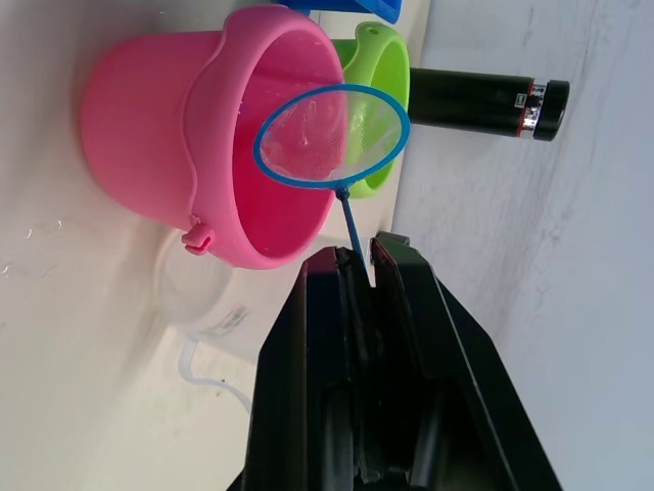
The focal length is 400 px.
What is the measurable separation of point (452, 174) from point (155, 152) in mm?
597

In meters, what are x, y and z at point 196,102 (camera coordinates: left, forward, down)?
(0.044, 0.133, -0.046)

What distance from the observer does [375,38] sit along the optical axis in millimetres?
251

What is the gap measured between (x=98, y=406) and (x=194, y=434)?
100 millimetres

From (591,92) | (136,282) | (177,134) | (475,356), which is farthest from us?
(591,92)

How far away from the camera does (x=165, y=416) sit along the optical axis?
25.7 cm

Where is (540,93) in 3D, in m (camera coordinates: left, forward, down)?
(-0.220, 0.412, -0.154)

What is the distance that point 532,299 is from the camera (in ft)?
2.290

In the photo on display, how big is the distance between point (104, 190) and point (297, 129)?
92 millimetres

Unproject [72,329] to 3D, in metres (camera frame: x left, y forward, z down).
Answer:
(0.120, 0.186, 0.041)

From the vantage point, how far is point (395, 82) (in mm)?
298

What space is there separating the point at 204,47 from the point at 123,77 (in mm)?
40

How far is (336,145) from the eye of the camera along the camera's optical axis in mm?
176

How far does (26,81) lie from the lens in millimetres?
140

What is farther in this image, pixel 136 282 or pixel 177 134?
pixel 136 282

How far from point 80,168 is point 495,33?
62.2cm

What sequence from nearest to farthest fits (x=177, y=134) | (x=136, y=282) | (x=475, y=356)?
(x=475, y=356) → (x=177, y=134) → (x=136, y=282)

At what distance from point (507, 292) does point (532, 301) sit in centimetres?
4.4

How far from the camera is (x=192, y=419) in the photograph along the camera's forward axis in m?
0.284

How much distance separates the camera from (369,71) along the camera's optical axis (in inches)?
9.65

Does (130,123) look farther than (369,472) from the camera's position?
Yes

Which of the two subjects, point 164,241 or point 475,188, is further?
point 475,188

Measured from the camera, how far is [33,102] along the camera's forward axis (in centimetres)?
14.4
